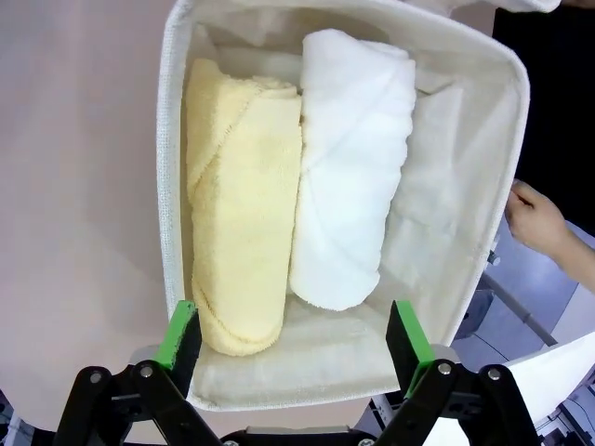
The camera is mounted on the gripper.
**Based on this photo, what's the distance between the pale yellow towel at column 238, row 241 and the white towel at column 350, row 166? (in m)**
about 0.088 meters

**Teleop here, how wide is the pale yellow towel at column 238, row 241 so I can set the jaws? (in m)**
about 0.072 meters

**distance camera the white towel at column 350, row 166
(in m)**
about 0.213 meters

